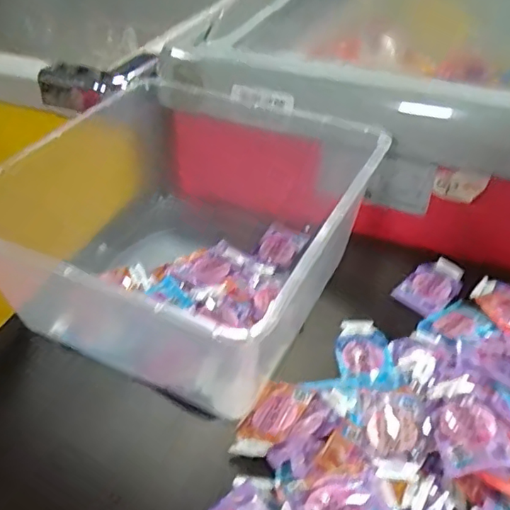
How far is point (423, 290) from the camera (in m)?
0.56
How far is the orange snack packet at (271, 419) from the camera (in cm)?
43.8
